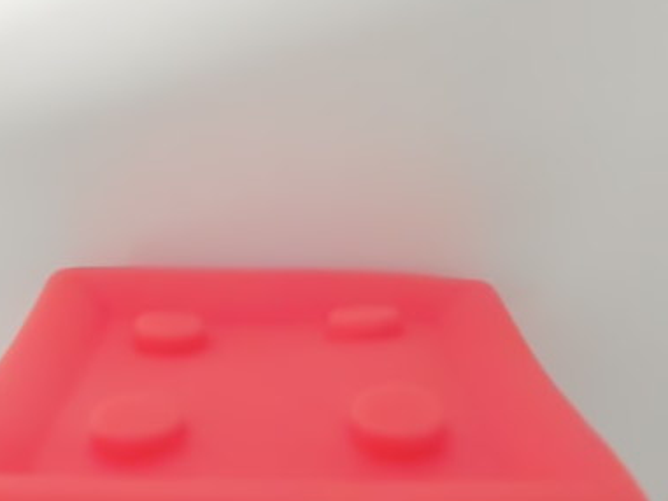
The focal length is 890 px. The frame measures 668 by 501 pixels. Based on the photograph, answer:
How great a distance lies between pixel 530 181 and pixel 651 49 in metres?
0.02

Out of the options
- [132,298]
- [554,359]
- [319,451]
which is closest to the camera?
[319,451]

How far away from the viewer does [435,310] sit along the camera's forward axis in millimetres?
101

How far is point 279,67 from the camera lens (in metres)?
0.11

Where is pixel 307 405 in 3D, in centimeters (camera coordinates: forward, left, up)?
(7.7, 0.2, -1.4)

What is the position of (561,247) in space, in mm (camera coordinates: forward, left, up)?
(114, -29, 0)

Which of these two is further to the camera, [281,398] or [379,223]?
[379,223]

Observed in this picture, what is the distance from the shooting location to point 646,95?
0.11 meters

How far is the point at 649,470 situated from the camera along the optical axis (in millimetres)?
123

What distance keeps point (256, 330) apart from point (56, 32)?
0.04 meters

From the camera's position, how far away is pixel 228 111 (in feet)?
0.35

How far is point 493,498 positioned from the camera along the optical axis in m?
0.07

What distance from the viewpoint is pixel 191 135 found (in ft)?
0.36

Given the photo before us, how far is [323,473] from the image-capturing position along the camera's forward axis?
6.7cm

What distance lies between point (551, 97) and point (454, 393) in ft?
0.15

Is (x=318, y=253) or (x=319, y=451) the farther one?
(x=318, y=253)

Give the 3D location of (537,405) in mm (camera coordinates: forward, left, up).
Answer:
(78, -18, -14)

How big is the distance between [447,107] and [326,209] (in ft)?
0.06

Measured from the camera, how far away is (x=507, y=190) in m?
0.11

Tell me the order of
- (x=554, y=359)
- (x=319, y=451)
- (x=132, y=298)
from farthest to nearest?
(x=554, y=359) → (x=132, y=298) → (x=319, y=451)

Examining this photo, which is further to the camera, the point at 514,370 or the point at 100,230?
the point at 100,230

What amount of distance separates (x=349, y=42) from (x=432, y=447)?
0.06 meters
